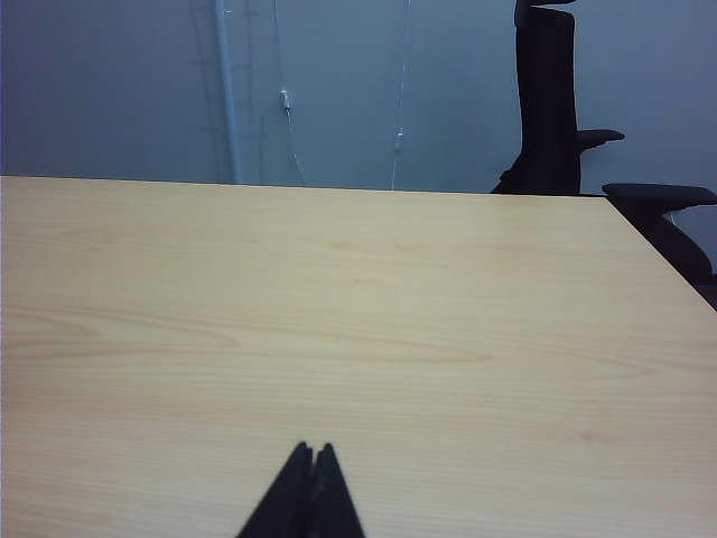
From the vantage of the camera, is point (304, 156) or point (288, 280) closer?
point (288, 280)

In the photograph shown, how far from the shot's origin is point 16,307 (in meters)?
0.437

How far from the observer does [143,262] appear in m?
0.511

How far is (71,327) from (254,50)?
59.18 inches

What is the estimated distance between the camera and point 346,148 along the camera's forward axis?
180.2 centimetres

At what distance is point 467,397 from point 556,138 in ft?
3.741

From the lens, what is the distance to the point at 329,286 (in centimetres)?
47.4

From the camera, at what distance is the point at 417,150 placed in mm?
1773

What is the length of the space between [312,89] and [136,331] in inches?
57.99

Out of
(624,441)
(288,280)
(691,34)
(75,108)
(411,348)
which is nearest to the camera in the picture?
(624,441)

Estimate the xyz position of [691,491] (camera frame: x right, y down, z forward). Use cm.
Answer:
(17.9, 12.2, 27.8)

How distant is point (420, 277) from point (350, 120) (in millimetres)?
1370

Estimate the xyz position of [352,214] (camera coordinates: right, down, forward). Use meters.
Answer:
(-0.016, -0.065, 0.630)

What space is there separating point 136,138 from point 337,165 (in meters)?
0.725

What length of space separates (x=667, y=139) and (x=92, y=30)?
1.931 meters

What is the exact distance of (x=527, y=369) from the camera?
14.55 inches

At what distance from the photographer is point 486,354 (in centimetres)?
38.4

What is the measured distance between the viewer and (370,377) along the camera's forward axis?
0.360 m

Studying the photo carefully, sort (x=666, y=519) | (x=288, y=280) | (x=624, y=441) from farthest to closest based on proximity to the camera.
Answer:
(x=288, y=280) → (x=624, y=441) → (x=666, y=519)

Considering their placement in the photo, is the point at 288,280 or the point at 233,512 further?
the point at 288,280

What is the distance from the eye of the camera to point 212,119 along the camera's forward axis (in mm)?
1795

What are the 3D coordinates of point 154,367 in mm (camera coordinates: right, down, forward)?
(-152, 72, 369)

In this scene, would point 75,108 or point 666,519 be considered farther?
point 75,108
